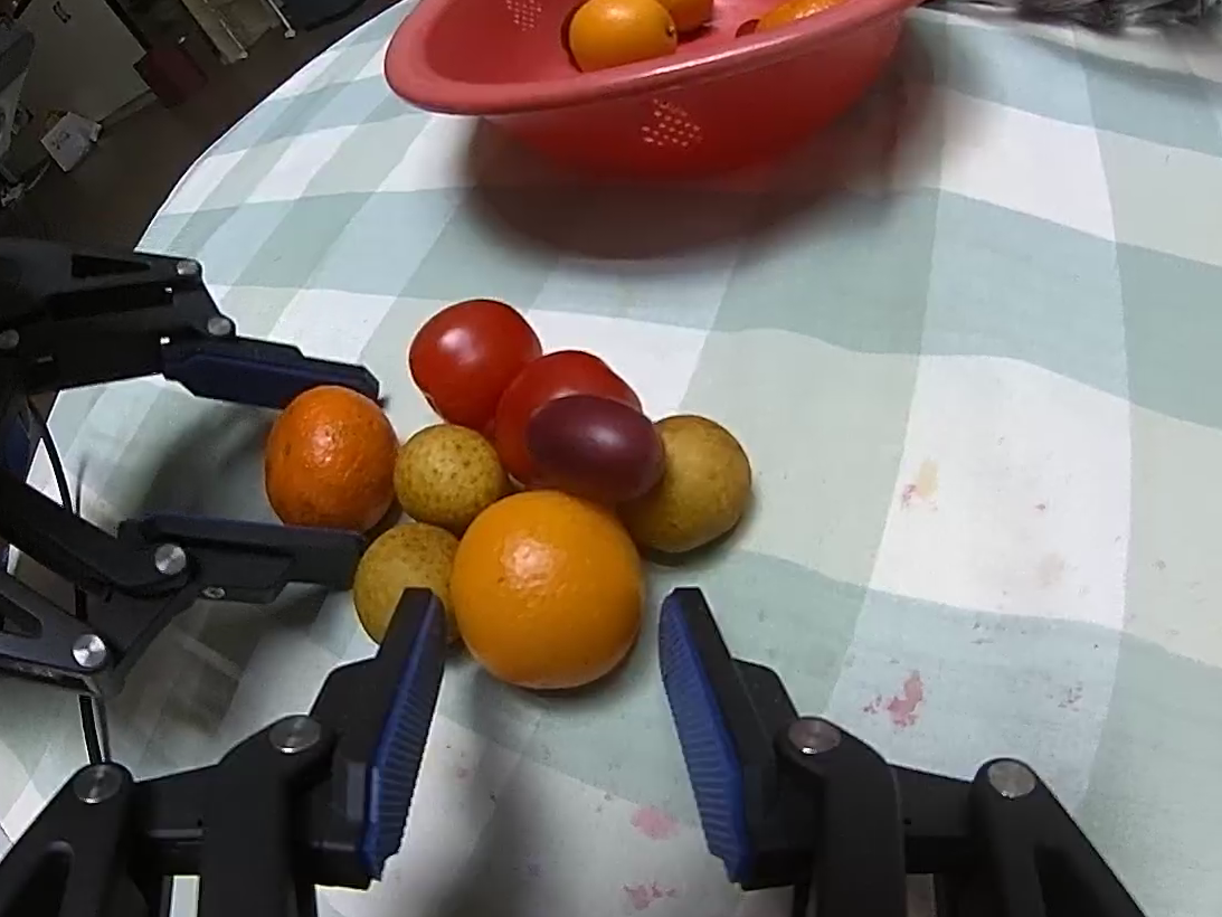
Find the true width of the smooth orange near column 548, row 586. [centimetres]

3.5 centimetres

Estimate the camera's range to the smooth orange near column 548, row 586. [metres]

0.112 metres

